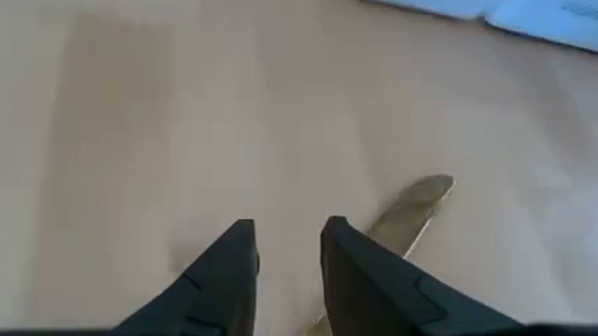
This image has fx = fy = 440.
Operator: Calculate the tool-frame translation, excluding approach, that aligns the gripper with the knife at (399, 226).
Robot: Move 2.3 in to the right and 1.5 in down.
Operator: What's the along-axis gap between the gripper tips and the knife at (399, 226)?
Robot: Close to 3.1 in.
